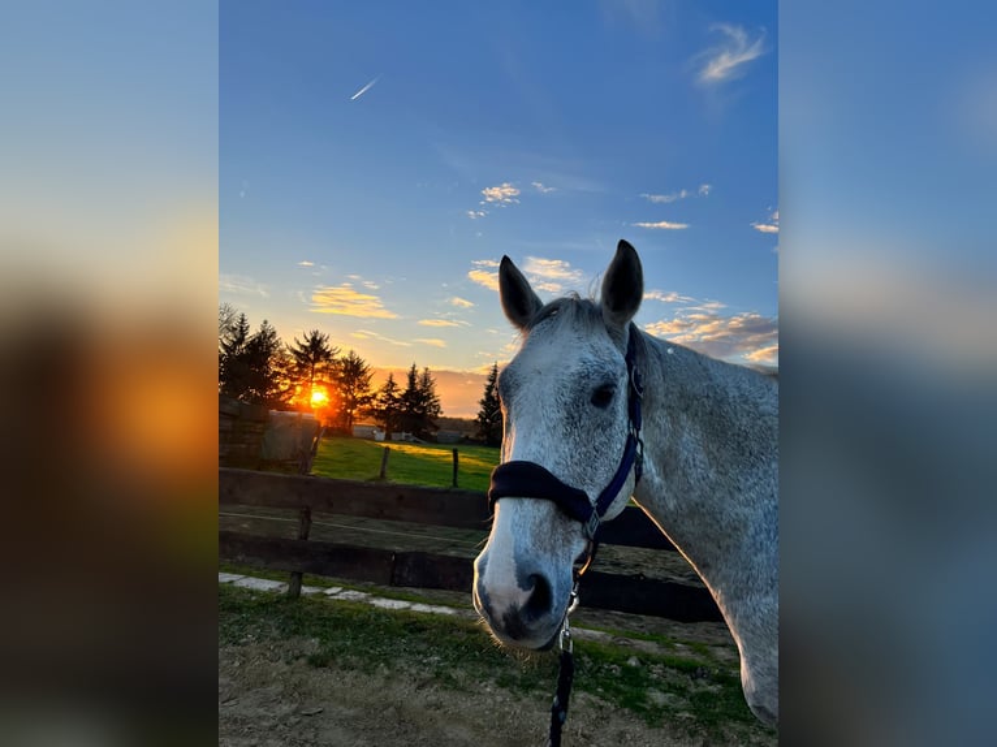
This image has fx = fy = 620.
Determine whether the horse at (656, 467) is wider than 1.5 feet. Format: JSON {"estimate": true}
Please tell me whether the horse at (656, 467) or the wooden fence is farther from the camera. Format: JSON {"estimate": "wooden fence"}
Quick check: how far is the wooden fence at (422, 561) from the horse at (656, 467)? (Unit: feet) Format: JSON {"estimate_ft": 4.9}
